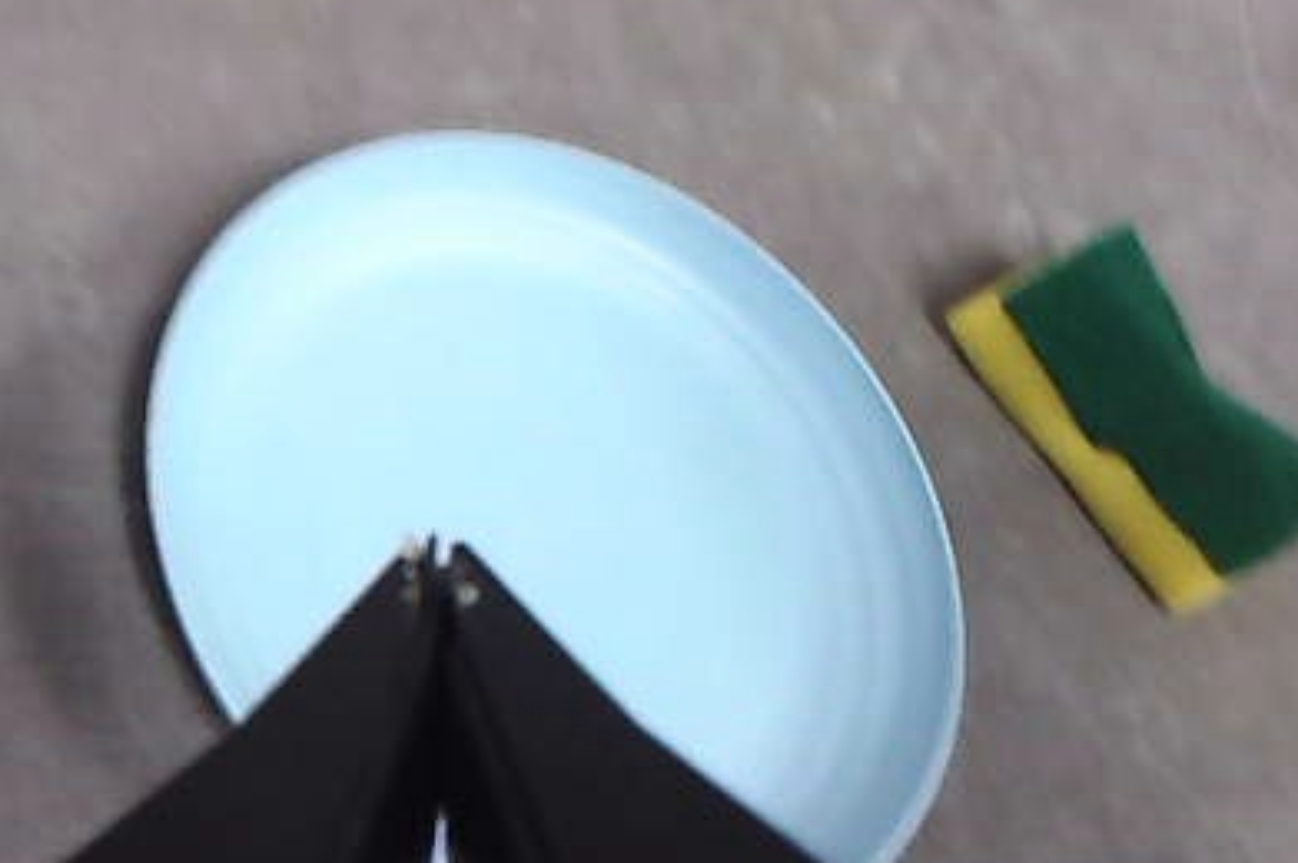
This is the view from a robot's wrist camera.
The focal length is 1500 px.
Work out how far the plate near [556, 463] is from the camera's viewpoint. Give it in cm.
Looks like 37.4 centimetres.
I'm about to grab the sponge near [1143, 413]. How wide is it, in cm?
Somewhere near 5.0 centimetres.
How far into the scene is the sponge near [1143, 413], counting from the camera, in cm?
It's roughly 43.6 centimetres from the lens.
